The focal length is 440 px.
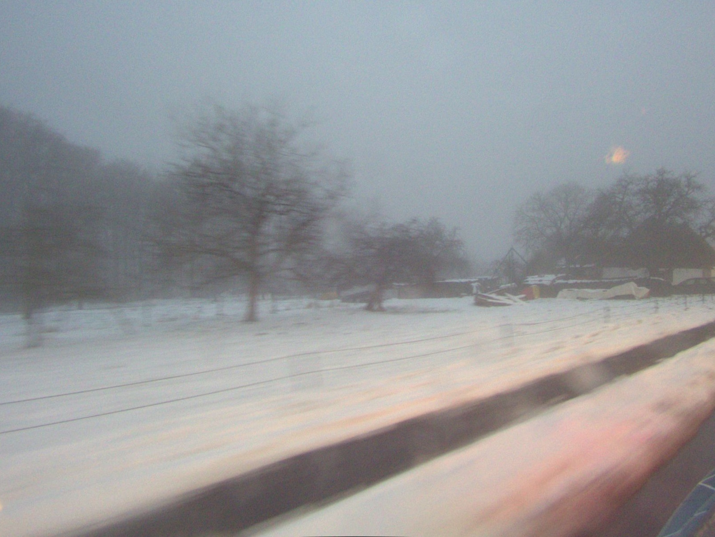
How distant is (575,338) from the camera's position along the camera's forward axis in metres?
7.80

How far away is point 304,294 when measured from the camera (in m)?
22.1

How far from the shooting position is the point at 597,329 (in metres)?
8.85

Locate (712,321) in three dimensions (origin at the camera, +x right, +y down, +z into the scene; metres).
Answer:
(9.19, 1.32, 11.51)

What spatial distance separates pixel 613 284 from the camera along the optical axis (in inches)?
1335

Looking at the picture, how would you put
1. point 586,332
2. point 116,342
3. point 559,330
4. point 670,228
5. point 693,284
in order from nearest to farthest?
point 586,332
point 559,330
point 116,342
point 670,228
point 693,284

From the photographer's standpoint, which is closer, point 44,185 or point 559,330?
point 559,330

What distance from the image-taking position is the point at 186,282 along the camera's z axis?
15.7 meters

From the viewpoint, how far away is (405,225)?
24.9 m

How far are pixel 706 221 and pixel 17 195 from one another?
39.4 meters

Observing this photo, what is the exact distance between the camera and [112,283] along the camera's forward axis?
12847mm

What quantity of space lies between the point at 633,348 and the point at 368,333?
607 cm

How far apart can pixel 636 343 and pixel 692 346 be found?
1.11m

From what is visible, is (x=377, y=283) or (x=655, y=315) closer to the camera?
(x=655, y=315)

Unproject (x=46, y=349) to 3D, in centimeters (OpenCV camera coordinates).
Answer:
(-795, 200, 1137)

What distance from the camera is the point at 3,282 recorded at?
474 inches

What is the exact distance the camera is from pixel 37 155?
1089 centimetres

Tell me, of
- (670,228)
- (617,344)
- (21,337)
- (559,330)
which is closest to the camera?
(617,344)

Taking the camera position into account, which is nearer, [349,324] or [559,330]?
[559,330]

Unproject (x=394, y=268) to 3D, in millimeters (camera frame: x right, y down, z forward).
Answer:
(1986, -25, 23636)

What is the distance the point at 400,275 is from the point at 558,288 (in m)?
17.0

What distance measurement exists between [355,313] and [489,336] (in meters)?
12.6

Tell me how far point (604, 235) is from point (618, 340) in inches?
1339
